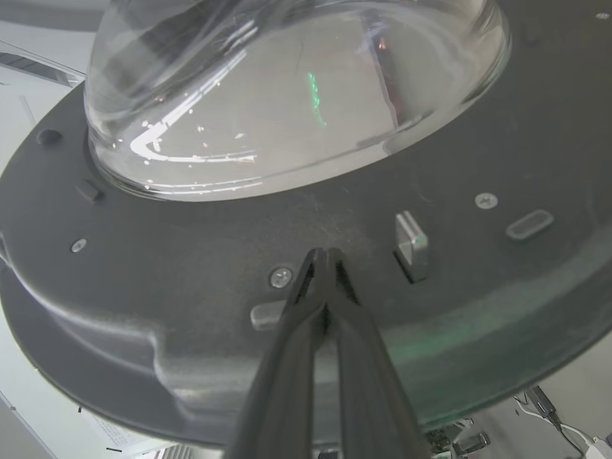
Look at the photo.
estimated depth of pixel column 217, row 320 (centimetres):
12
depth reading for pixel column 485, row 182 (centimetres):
13
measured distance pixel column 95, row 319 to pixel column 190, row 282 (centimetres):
4
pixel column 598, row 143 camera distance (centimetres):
12
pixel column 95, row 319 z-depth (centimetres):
13
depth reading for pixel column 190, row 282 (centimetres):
14
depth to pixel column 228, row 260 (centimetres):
14
